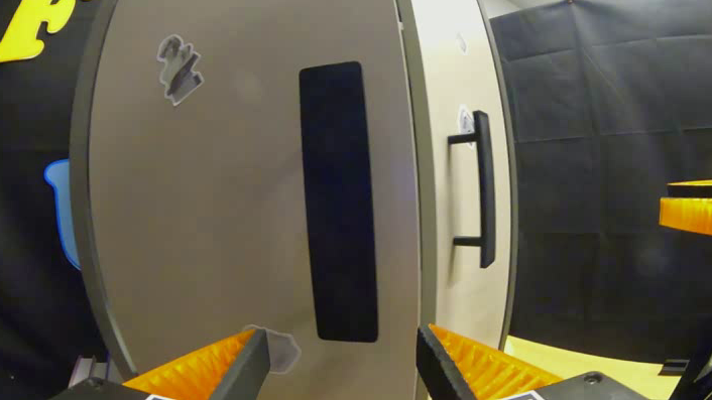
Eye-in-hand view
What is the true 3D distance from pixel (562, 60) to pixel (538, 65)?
Approximately 10.6 cm.
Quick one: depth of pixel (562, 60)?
Approximately 88.1 cm.
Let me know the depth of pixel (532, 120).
Approximately 102.3 cm.
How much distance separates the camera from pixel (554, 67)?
Approximately 91.4 cm.
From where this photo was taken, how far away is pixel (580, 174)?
Approximately 89.4 cm.
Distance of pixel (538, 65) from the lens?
Approximately 96.7 cm.
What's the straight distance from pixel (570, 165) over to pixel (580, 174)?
Approximately 5.2 cm.
